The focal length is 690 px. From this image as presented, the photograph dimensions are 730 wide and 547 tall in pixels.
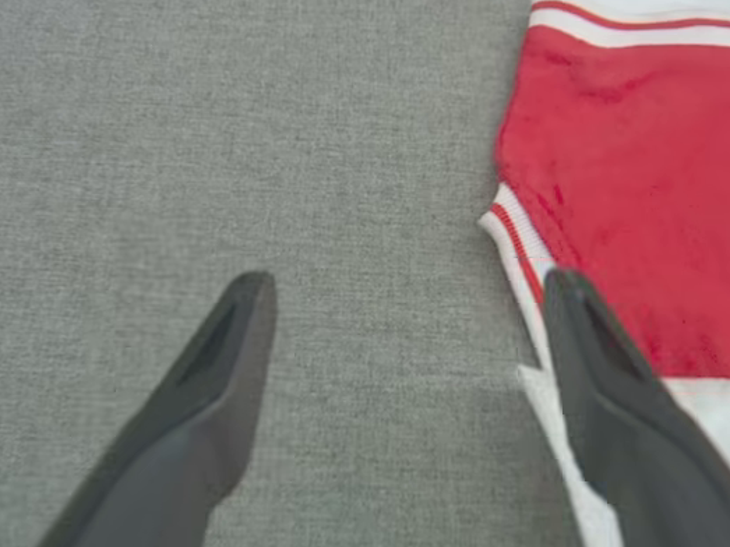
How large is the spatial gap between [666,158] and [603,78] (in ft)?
0.108

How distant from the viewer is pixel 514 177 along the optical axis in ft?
0.653

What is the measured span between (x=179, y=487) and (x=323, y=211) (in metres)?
0.131

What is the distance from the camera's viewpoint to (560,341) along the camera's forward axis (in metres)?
0.094

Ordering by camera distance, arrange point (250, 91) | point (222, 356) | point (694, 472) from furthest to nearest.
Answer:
point (250, 91)
point (222, 356)
point (694, 472)

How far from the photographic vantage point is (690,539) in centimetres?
6.4

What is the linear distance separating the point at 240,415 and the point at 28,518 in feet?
0.345

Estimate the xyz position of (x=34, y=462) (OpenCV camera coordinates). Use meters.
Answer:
(-0.080, 0.046, 0.167)

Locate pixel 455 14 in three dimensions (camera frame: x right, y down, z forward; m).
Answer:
(0.032, -0.092, 0.235)

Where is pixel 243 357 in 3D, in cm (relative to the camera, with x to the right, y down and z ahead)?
(-1.6, 1.1, 9.0)

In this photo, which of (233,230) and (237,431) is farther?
(233,230)

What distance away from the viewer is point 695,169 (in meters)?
0.205

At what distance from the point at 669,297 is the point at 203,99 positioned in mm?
152

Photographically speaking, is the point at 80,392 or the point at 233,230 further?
the point at 233,230

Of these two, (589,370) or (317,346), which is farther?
(317,346)

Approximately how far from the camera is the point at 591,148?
0.207m

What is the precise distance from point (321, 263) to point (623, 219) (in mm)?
89

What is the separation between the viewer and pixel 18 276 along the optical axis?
187 millimetres

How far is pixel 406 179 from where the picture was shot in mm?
204

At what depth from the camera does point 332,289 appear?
188mm

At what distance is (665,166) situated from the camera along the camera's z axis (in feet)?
0.671

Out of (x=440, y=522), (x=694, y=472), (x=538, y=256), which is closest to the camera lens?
(x=694, y=472)

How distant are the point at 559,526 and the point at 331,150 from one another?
12.3cm
